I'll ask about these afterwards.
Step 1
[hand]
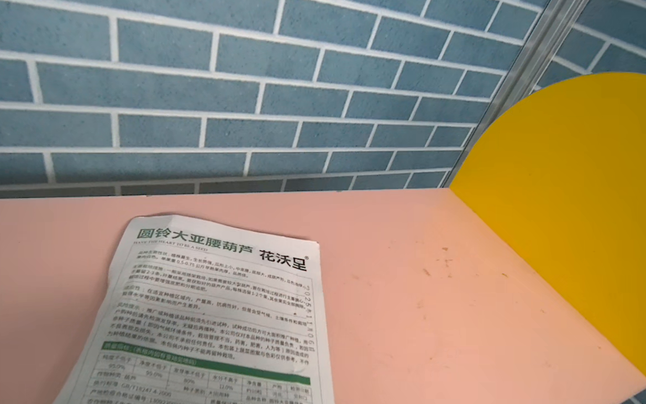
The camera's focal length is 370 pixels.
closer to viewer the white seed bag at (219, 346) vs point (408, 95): the white seed bag at (219, 346)
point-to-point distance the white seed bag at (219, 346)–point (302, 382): 4 centimeters
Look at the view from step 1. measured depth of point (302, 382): 17 centimeters
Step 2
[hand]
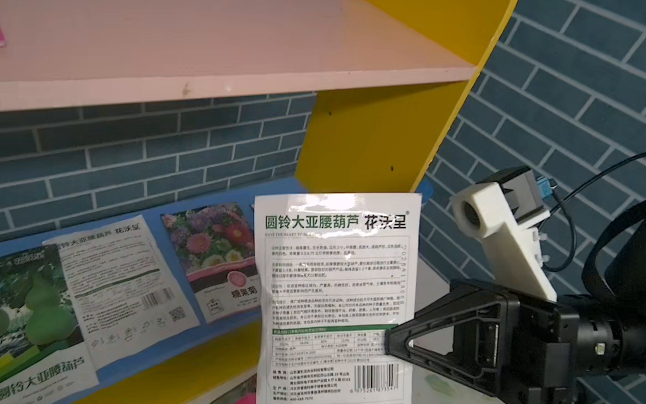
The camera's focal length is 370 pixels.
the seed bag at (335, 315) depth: 24 centimeters
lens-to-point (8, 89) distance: 15 centimeters
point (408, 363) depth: 26 centimeters
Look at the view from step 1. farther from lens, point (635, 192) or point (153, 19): point (153, 19)
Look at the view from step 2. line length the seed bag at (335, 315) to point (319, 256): 4 centimeters
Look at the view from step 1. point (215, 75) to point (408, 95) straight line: 28 centimeters
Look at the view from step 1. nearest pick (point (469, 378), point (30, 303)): point (30, 303)
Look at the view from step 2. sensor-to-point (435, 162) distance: 81 centimeters
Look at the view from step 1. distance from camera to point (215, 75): 39 centimeters
